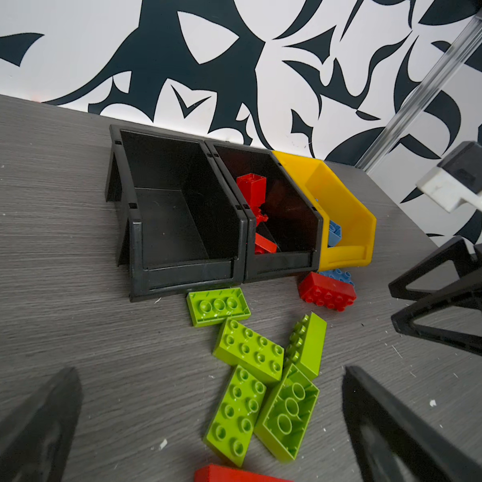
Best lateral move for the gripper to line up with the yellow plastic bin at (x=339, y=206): right.
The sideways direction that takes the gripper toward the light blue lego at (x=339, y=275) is right.
